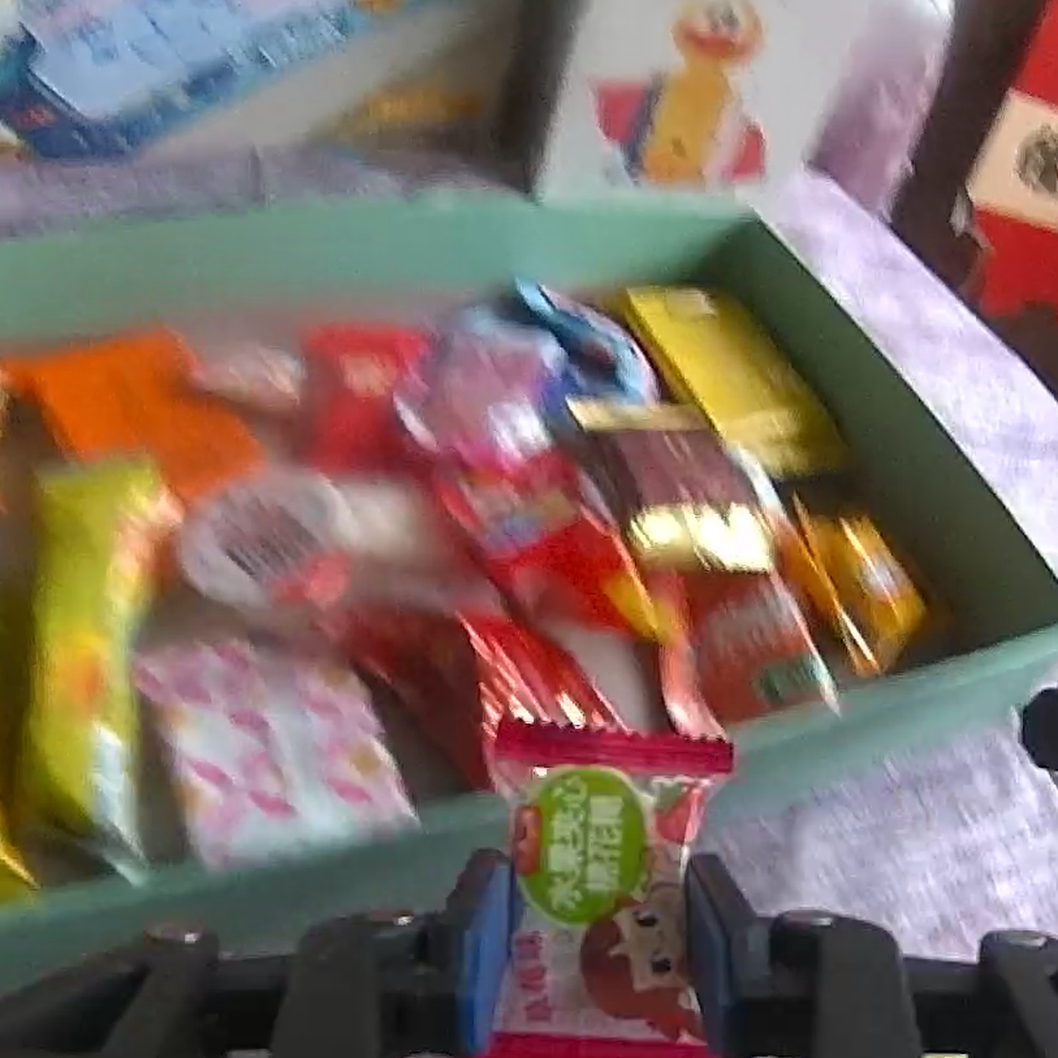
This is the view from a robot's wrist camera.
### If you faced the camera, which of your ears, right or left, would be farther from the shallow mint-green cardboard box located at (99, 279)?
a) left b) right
a

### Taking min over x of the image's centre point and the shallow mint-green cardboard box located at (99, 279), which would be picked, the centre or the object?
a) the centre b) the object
b

